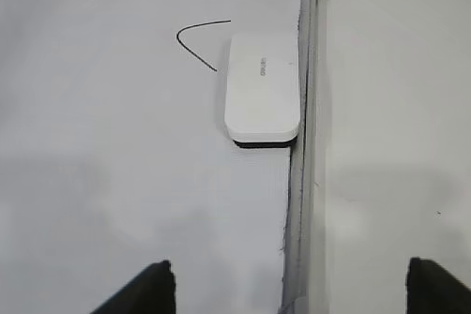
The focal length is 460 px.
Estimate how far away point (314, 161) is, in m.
0.38
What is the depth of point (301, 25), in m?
0.48
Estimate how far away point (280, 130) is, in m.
0.37
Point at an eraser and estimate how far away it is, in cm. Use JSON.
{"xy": [263, 89], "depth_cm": 39.6}
